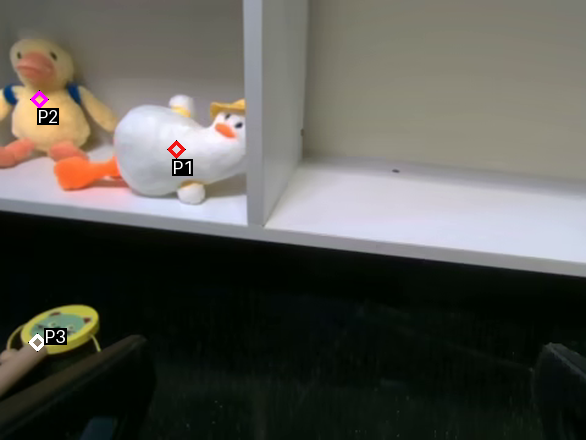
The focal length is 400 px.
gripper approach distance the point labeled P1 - 213 millimeters
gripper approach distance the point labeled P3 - 105 millimeters
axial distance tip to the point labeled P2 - 296 millimeters
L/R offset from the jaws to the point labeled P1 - Left by 146 millimeters
